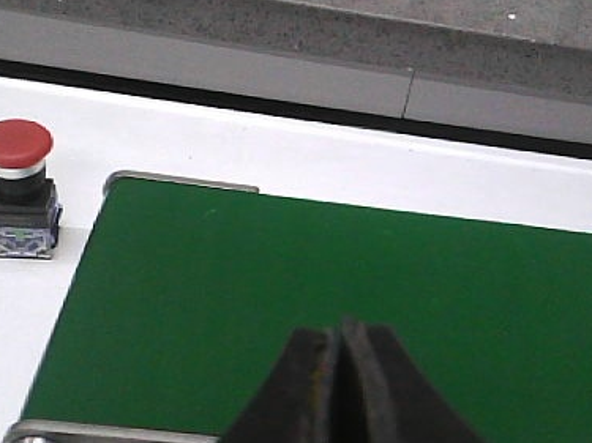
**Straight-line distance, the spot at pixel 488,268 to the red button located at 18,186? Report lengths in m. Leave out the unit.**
0.252

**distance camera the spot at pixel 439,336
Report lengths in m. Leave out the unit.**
0.355

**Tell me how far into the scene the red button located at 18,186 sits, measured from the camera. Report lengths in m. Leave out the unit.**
0.424

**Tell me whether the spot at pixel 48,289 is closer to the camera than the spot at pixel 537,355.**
Nope.

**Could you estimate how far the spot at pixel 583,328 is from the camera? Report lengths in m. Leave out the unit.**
0.369

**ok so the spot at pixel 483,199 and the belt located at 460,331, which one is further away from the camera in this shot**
spot at pixel 483,199

